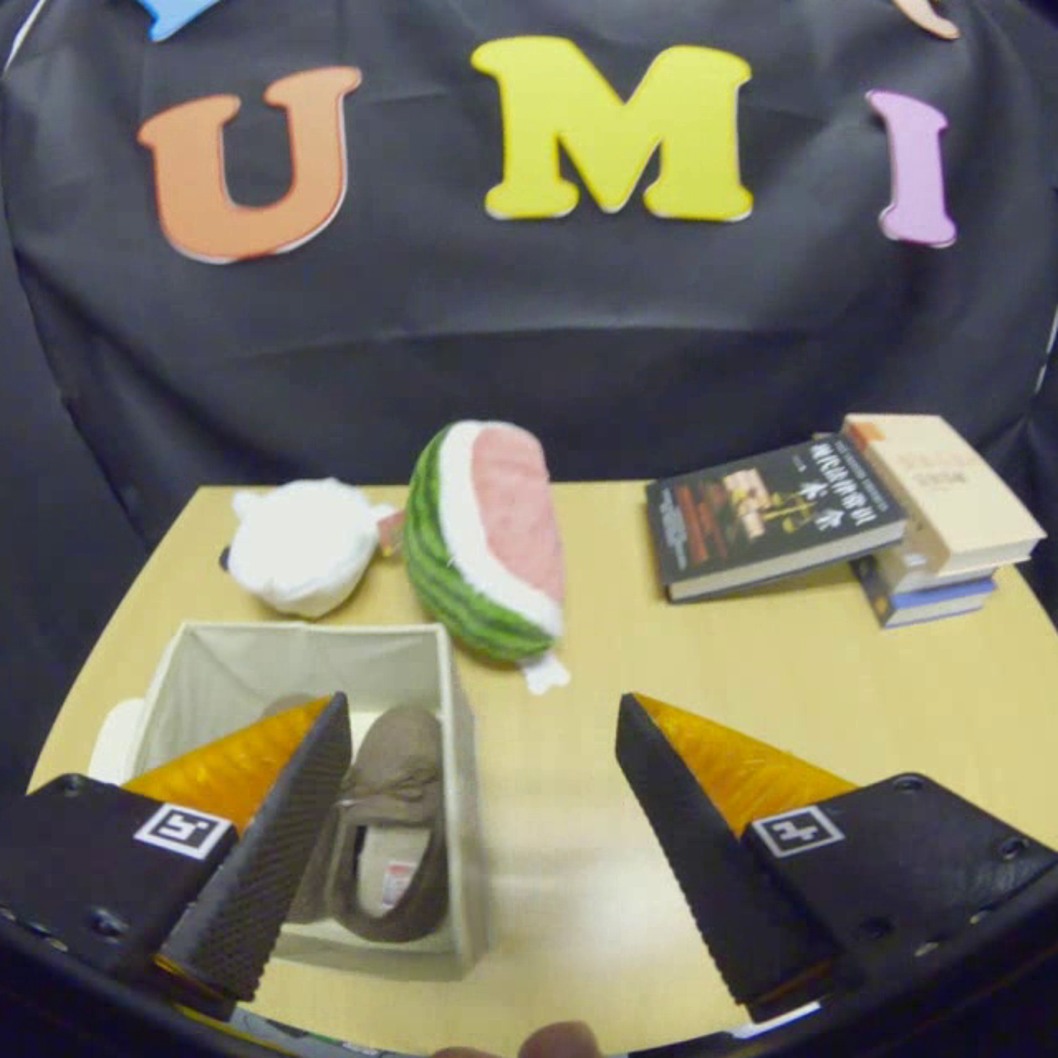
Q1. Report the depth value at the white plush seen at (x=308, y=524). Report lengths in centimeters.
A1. 49.8 cm

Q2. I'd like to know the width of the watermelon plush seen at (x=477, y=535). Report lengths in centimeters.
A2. 13.6 cm

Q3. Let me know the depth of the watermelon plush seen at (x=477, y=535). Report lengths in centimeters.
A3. 43.9 cm

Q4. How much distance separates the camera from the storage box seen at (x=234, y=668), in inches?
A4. 13.2 in

